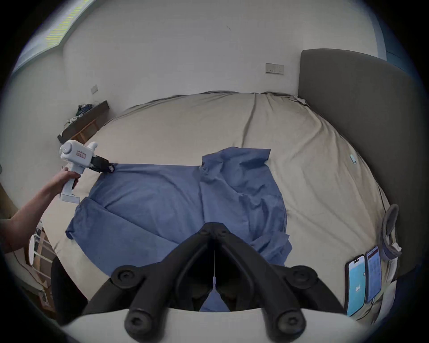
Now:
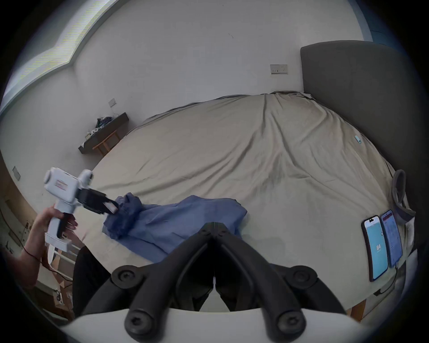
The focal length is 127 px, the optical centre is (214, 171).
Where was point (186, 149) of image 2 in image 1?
[157, 152]
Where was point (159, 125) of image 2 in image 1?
[138, 118]
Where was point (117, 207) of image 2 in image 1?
moved
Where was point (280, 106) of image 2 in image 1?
[271, 109]
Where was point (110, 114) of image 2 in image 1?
[91, 101]
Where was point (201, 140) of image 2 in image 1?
[175, 143]
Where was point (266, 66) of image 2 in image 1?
[261, 65]
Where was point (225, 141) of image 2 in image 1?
[202, 147]
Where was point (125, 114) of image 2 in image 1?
[105, 102]
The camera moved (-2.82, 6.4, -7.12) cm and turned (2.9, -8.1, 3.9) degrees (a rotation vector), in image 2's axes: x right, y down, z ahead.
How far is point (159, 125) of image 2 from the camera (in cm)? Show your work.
Same point in image 1: (138, 118)
Lens distortion: too large to triangulate
Estimated depth ≈ 101.2 cm
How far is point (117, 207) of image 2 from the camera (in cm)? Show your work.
Same point in image 1: it moved, so can't triangulate
Estimated depth ≈ 27.5 cm
